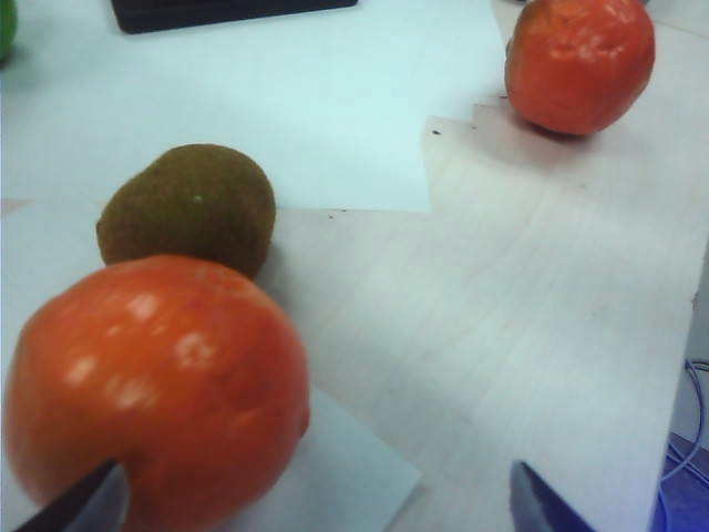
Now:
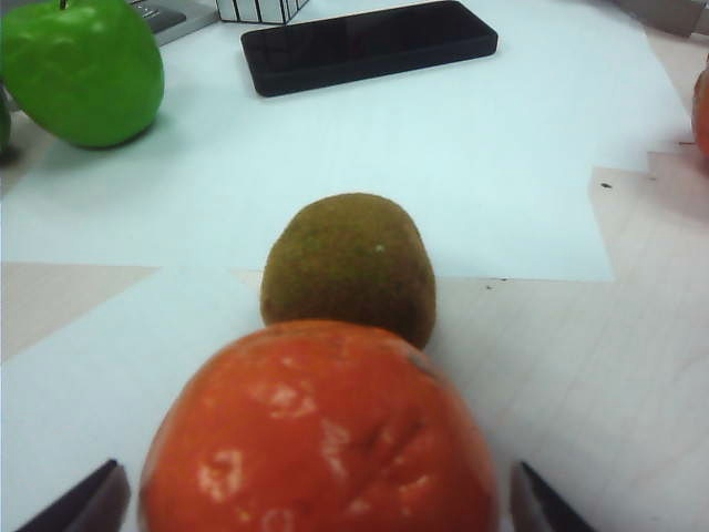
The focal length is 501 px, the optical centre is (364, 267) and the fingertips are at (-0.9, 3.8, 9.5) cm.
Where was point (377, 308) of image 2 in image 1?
[209, 245]
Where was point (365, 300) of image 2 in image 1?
[196, 240]
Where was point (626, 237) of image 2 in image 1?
[446, 176]
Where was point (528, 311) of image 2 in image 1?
[361, 236]
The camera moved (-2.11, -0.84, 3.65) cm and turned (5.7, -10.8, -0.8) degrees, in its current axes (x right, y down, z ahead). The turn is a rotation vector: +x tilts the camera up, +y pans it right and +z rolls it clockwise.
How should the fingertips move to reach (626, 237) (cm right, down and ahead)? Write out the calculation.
Match in image 1: (446, 176)
Lens distortion: small
With the camera's turn undone = (446, 176) rotated by (-5.7, 10.8, 0.8) degrees = (547, 225)
Parallax in x = 547 - 626 = -79 px
Pixels from centre = 547 - 364 = 183 px
Depth = (focal length * move right - pixels from centre * move ahead) / parallax = (501 * (-2.11) - 183 * 3.65) / (-79) = (-1057.11 - 667.95) / (-79) = -1725.06 / (-79) = 21.8 cm
Right of the camera = (x - centre x) * depth / focal length = (626 - 364) * 21.8 / 501 = 11.4 cm
Down from the camera = (y - centre y) * depth / focal length = (237 - 267) * 21.8 / 501 = -1.3 cm
Offset = (right, down, depth) - fingertips = (11.4, -1.3, 21.8) - (-0.9, 3.8, 9.5) = (12.3, -5.1, 12.3) cm
Between the fingers? no
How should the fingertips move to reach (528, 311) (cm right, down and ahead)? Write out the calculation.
Match in image 1: (361, 236)
Lens distortion: small
With the camera's turn undone = (361, 236) rotated by (-5.7, 10.8, 0.8) degrees = (457, 287)
Parallax in x = 457 - 528 = -71 px
Pixels from centre = 457 - 364 = 93 px
Depth = (focal length * move right - pixels from centre * move ahead) / parallax = (501 * (-2.11) - 93 * 3.65) / (-71) = (-1057.11 - 339.45) / (-71) = -1396.56 / (-71) = 19.7 cm
Right of the camera = (x - centre x) * depth / focal length = (528 - 364) * 19.7 / 501 = 6.4 cm
Down from the camera = (y - centre y) * depth / focal length = (311 - 267) * 19.7 / 501 = 1.7 cm
Offset = (right, down, depth) - fingertips = (6.4, 1.7, 19.7) - (-0.9, 3.8, 9.5) = (7.3, -2.1, 10.2) cm
Between the fingers? no
